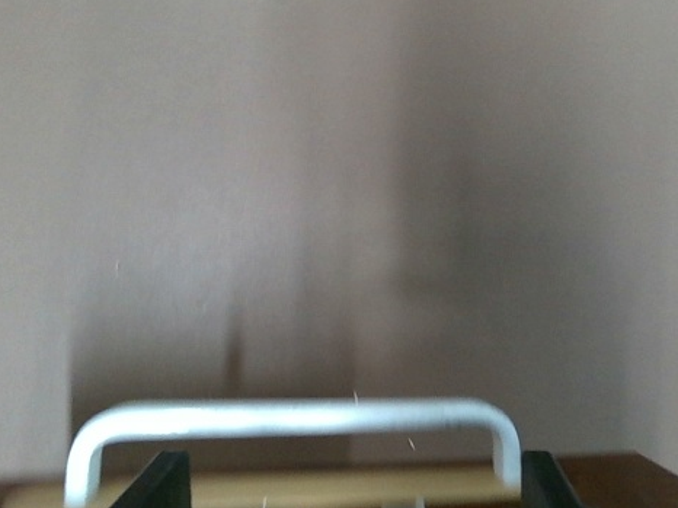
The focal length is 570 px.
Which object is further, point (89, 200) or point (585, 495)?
point (89, 200)

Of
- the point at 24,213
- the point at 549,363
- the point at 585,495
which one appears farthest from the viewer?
the point at 549,363

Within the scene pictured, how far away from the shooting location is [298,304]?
1.181 ft

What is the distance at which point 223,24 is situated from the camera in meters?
0.354

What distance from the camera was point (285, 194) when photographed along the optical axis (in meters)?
0.358

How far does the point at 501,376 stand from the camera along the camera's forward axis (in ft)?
1.210

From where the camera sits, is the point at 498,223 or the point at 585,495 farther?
the point at 498,223

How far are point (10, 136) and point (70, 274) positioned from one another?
0.088 meters

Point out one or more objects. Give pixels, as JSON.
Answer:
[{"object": "handle", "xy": [285, 422]}]

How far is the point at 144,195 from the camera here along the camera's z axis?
35.3 cm

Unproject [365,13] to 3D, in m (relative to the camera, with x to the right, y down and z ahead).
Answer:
(0.018, -0.154, 0.359)

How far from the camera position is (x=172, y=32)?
0.352 meters

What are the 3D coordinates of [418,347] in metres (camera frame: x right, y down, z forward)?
(0.052, 0.061, 0.365)

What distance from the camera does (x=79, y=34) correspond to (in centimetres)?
34.9

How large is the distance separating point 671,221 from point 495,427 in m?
0.235

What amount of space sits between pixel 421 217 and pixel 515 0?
15.9cm

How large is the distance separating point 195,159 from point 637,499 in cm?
30.3

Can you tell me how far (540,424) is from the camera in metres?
0.371
